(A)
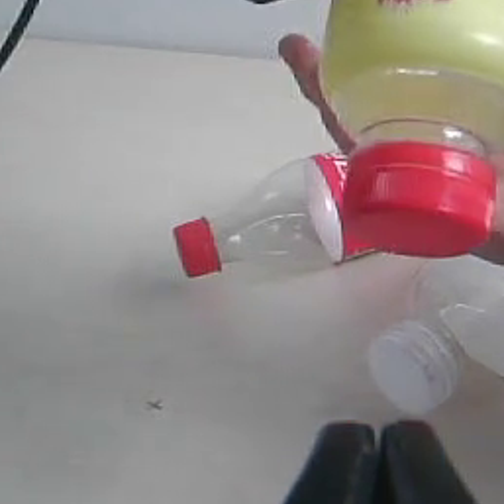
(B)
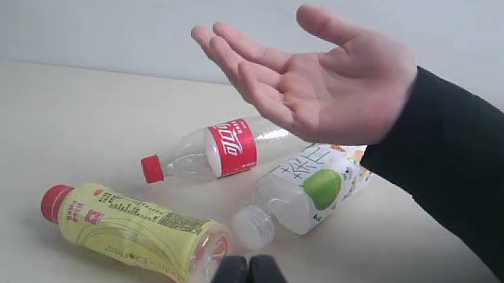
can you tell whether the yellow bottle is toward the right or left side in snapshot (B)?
Left
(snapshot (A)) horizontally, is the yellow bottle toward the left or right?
Right
